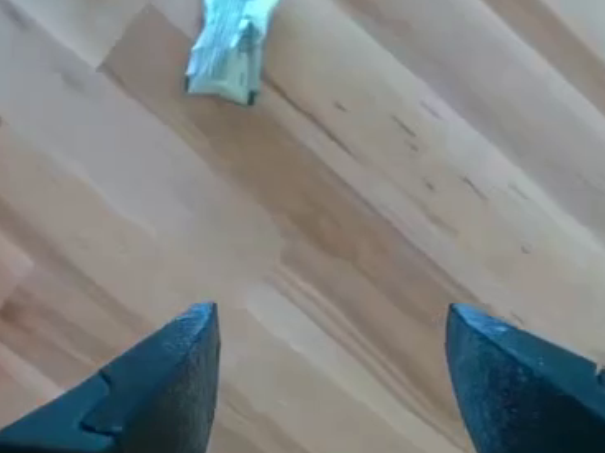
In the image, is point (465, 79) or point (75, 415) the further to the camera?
point (465, 79)

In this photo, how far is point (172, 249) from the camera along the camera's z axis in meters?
0.25

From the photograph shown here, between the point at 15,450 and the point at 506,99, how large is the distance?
254mm

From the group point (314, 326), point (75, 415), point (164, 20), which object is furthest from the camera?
point (314, 326)

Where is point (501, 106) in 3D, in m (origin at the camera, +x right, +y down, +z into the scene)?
(0.093, -0.056, 0.252)

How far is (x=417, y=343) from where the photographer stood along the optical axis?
26.7 cm

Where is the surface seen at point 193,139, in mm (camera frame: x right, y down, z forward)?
(-50, -40, 247)

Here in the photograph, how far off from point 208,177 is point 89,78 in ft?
0.23

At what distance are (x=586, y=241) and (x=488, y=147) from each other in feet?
0.22

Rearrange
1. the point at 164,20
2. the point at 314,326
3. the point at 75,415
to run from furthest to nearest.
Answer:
the point at 314,326, the point at 164,20, the point at 75,415

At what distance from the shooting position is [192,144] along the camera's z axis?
24.7 cm

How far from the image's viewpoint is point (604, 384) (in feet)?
0.23

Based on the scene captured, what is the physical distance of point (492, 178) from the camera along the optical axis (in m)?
0.26

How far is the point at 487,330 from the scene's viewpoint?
0.09 meters

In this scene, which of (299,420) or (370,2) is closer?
(370,2)

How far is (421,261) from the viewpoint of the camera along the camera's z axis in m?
0.26

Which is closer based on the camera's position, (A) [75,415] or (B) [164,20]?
(A) [75,415]

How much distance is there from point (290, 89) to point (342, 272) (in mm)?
89

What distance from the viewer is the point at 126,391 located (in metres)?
0.07

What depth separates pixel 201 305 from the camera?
111 millimetres

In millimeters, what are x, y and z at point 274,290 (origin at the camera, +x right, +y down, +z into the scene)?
(-14, 31, 259)

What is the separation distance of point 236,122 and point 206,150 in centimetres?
1.9

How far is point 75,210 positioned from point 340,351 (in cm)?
14.4
